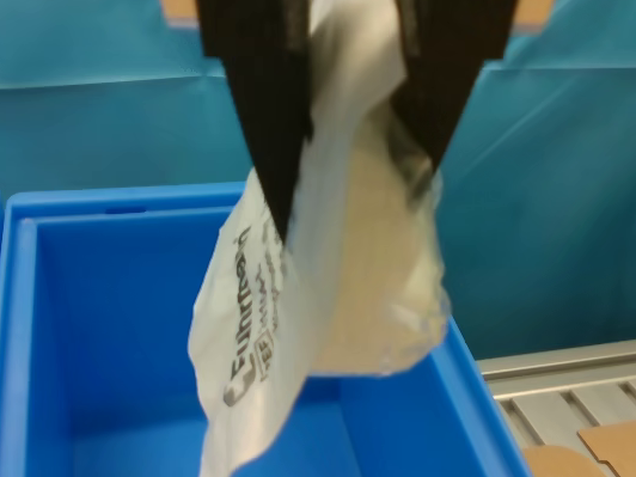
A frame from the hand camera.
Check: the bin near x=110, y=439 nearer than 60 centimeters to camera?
yes
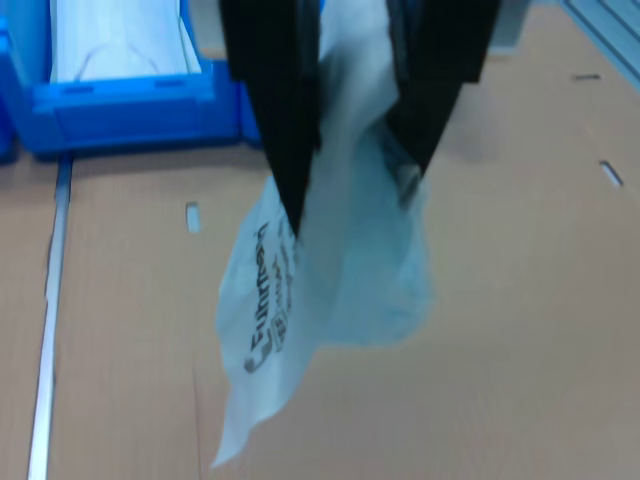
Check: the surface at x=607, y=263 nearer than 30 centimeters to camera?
no
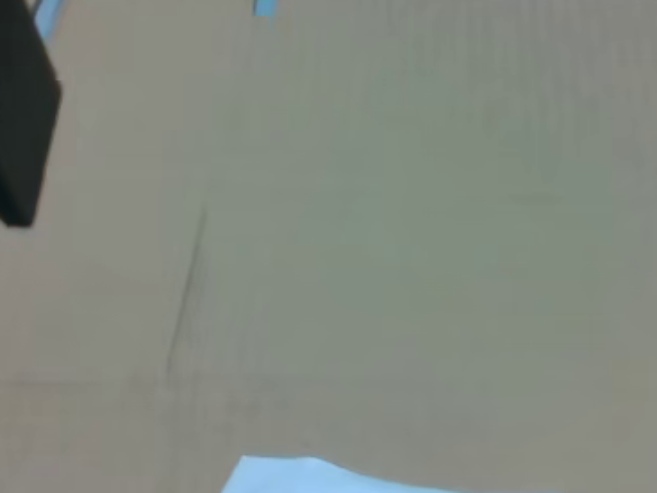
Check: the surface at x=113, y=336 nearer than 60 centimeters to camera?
yes
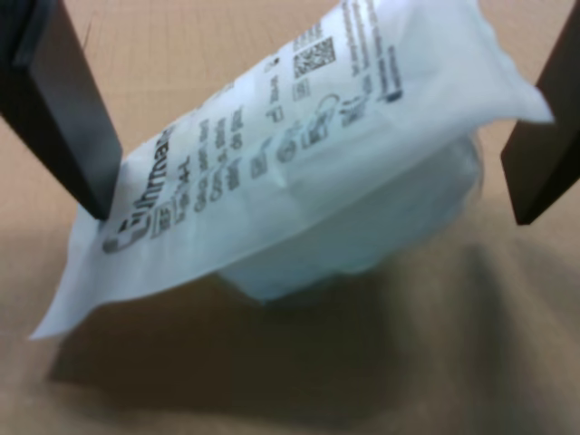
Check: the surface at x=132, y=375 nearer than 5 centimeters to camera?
no
